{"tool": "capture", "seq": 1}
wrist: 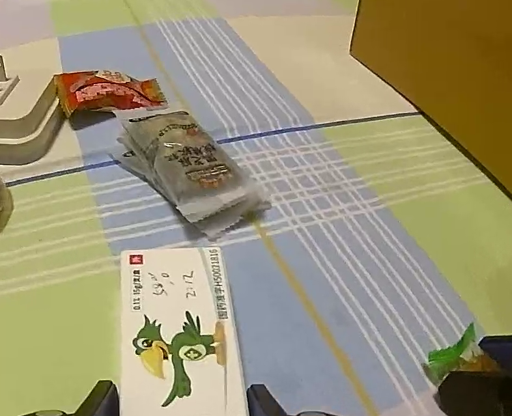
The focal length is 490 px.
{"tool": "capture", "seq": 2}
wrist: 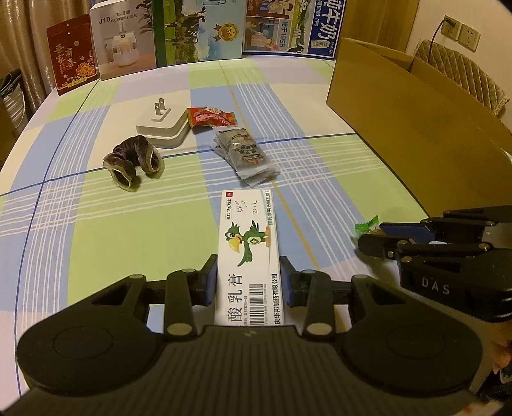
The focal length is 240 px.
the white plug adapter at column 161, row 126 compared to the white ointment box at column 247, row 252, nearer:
The white ointment box
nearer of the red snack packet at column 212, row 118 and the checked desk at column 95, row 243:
The checked desk
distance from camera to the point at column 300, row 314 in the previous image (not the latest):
19.9 centimeters
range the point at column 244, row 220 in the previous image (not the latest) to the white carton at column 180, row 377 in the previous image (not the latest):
11.0 centimeters
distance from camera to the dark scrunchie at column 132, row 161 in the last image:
24.1 centimeters
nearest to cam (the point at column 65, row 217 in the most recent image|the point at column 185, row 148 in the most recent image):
The point at column 65, row 217 in the most recent image
